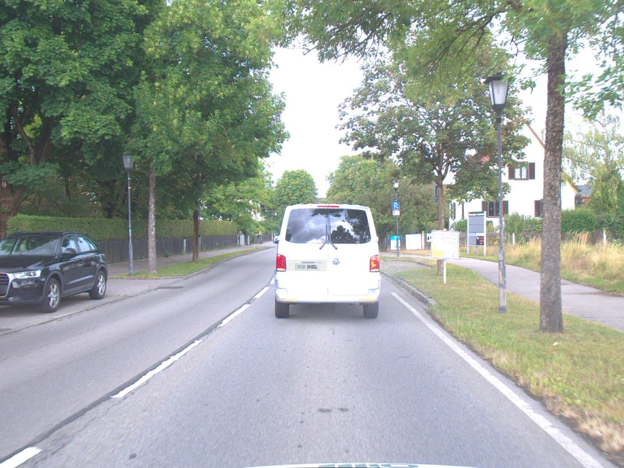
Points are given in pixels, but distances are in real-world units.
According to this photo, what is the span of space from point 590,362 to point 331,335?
3.72 m

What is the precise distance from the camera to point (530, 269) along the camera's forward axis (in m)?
23.0

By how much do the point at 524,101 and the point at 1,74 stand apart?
1578 centimetres

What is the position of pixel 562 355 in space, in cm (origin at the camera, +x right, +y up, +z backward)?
(298, -137, -740)

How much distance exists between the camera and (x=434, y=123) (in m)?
18.1

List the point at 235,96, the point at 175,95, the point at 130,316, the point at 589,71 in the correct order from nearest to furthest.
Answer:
the point at 589,71, the point at 130,316, the point at 175,95, the point at 235,96

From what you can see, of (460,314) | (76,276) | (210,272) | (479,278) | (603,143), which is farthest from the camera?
(603,143)

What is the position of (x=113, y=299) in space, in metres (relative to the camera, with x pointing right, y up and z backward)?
(-4.82, -1.53, -15.52)

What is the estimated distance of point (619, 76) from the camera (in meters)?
5.80

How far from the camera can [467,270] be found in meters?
21.7

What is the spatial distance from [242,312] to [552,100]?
6616mm

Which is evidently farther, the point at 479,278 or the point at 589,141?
the point at 589,141

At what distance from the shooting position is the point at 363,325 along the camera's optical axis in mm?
10346

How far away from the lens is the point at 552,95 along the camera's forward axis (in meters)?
8.40

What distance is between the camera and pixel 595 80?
6.01 metres

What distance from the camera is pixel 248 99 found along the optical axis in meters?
23.3

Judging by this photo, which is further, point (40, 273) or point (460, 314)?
point (40, 273)

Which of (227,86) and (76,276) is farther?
(227,86)

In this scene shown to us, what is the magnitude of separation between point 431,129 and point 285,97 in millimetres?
6984

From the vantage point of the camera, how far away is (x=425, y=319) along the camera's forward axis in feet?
36.6

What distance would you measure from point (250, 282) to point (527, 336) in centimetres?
1234

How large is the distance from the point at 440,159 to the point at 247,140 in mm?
7363

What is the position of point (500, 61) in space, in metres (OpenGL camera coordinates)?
(2.14, 1.87, -7.07)
